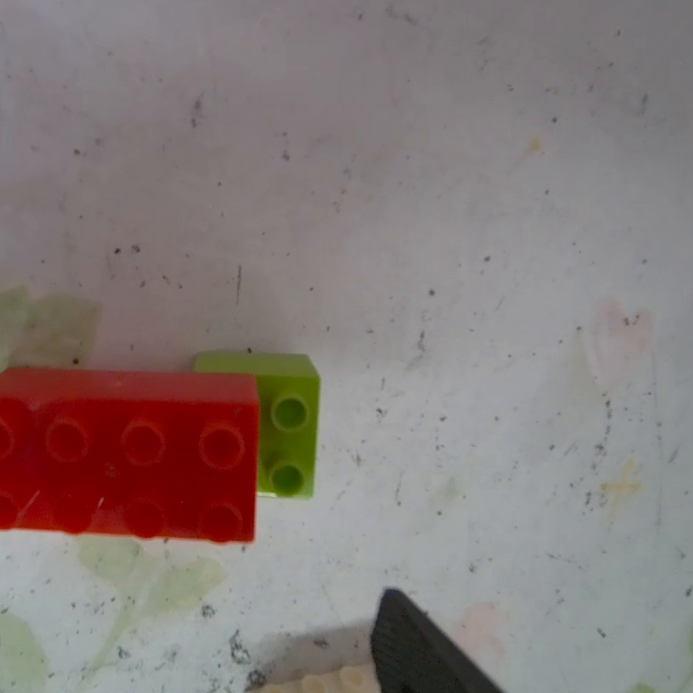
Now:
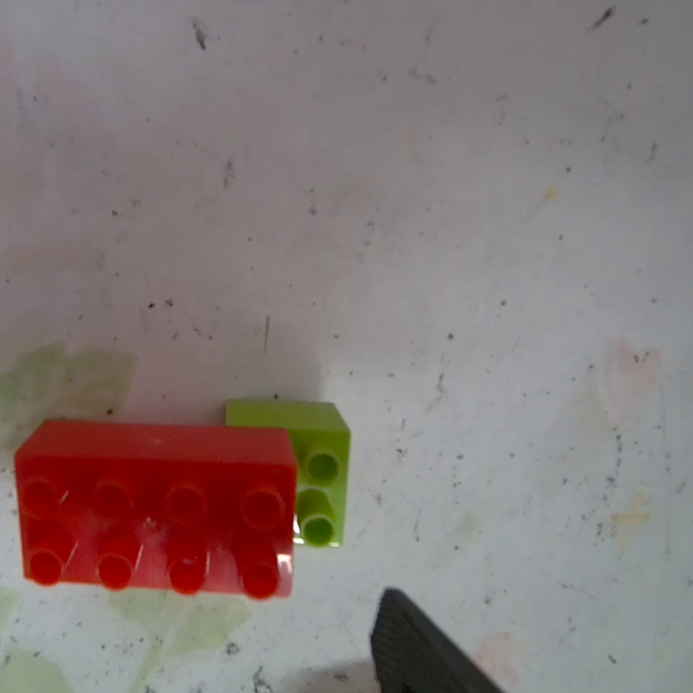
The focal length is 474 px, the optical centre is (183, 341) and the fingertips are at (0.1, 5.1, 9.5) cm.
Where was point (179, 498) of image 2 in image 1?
[136, 437]
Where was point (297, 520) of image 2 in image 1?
[262, 464]
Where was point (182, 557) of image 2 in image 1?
[139, 498]
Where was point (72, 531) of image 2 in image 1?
[29, 474]
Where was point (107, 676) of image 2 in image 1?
[78, 636]
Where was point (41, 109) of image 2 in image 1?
out of view
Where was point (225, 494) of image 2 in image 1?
[183, 433]
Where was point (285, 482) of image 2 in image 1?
[247, 421]
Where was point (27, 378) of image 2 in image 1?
out of view
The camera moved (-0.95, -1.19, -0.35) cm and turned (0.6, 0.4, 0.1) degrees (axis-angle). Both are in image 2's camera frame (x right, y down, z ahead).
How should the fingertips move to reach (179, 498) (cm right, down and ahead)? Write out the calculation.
Match in image 1: (136, 437)
Lens distortion: small, but non-square pixels can throw off triangulation
Estimated depth ≈ 10.8 cm
Right of the camera ≈ -0.1 cm
Down from the camera ≈ 3.3 cm
Offset = (right, down, depth) − fingertips = (-0.1, 3.3, 10.8) − (0.1, 5.1, 9.5) = (-0.2, -1.8, 1.3) cm
Between the fingers? no
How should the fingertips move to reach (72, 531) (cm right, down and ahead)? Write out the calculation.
Match in image 1: (29, 474)
Lens distortion: small
Corrected for the turn = (29, 474) rotated by (-0.6, -0.4, -0.1) degrees = (25, 480)
Disparity in y = 480 − 531 = -51 px
Pixels from centre = 480 − 341 = 139 px
Depth = (focal length × move down − pixels from centre × move ahead) / disparity = (474 × (-1.19) − 139 × (-0.35)) / (-51) = (-564.06 − (-48.65)) / (-51) = -515.41 / (-51) = 10.1 cm
Right of the camera ≈ -2.4 cm
Down from the camera ≈ 3.8 cm
Offset = (right, down, depth) − fingertips = (-2.4, 3.8, 10.1) − (0.1, 5.1, 9.5) = (-2.5, -1.3, 0.6) cm
Between the fingers? maybe
